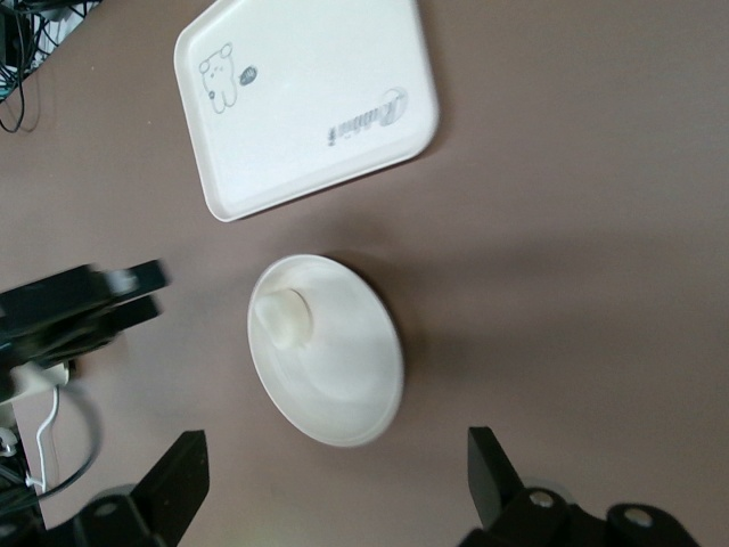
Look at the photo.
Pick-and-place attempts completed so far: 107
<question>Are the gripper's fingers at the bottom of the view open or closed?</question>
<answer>The gripper is open, with its two fingers spread wide apart.</answer>
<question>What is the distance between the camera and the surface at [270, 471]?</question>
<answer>Approx. 54.6 centimetres</answer>
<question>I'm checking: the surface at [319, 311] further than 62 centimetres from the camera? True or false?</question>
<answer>False</answer>
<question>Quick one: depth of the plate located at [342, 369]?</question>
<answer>Approx. 43.2 centimetres</answer>
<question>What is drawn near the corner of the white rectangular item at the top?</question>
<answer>A simple cartoon animal</answer>
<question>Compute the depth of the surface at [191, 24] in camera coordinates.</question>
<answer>Approx. 47.0 centimetres</answer>
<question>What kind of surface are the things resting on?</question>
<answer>A plain brownish-grey tabletop</answer>
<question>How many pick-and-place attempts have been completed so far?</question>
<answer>107 attempts</answer>
